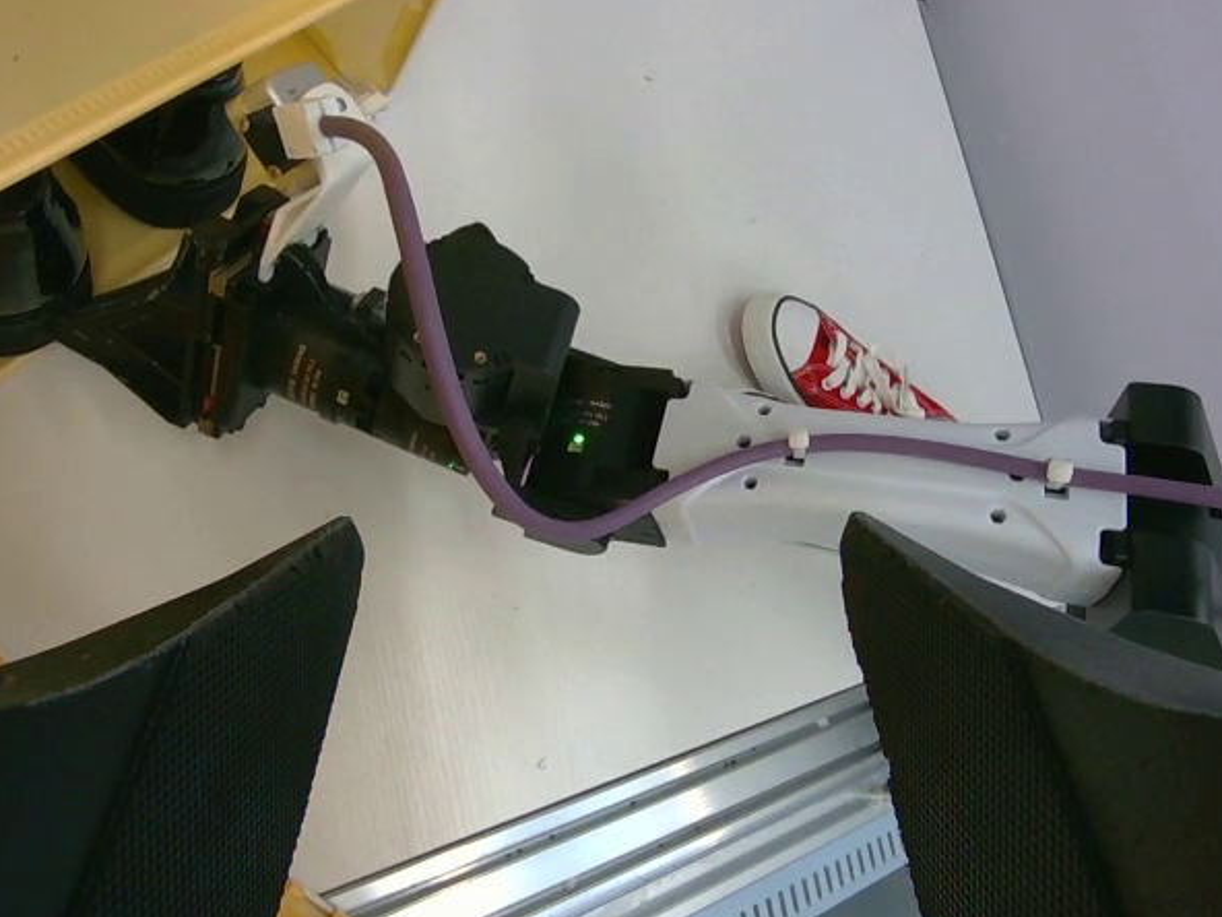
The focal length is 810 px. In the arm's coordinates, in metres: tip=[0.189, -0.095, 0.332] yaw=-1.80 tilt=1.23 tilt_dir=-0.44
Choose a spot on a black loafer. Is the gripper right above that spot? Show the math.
Black loafer: pixel (170, 168)
Going straight down, the gripper lands at: (292, 624)
Offset right in the image: about -0.089 m
Offset up in the image: about 0.212 m
Image right, in the arm's axes = (cos(yaw), sin(yaw)) = (cos(-1.80), sin(-1.80)) = (-0.227, -0.974)
Image up, in the arm's axes = (-sin(yaw), cos(yaw)) = (0.974, -0.227)
Move = offset right * image right + offset up * image up = -0.089 * (-0.227, -0.974) + 0.212 * (0.974, -0.227) = (0.227, 0.039) m
Goal = tip + move = (0.189, -0.095) + (0.227, 0.039) = (0.416, -0.056) m
Length of the move = sqrt(0.227^2 + 0.039^2) = 0.230 m
Lined up (within 0.02 m)? 0.230 >= 0.02, so no
